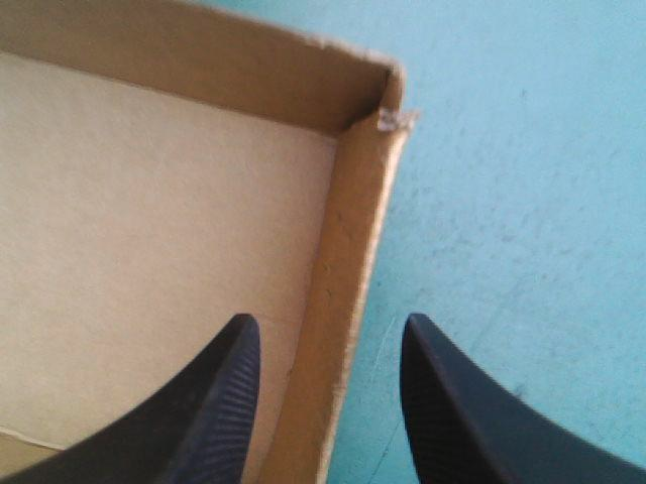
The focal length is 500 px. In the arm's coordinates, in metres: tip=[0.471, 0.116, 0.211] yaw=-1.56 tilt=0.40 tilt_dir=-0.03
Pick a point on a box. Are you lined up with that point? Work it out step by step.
Box: pixel (198, 155)
Going straight down, the gripper lands at: (320, 297)
Error right in the picture ≈ -0.059 m
Error up in the picture ≈ 0.066 m
Picture right, in the arm's axes = (cos(yaw), sin(yaw)) = (cos(-1.56), sin(-1.56)) = (0.011, -1.000)
Picture up, in the arm's axes = (-sin(yaw), cos(yaw)) = (1.000, 0.011)
Move = error right · picture right + error up · picture up = -0.059 · (0.011, -1.000) + 0.066 · (1.000, 0.011) = (0.065, 0.060) m
Goal = tip + move = (0.471, 0.116) + (0.065, 0.060) = (0.536, 0.176) m
Distance to move = √(0.065² + 0.060²) = 0.088 m
Lined up (within 0.02 m)? 0.088 ≥ 0.02, so no
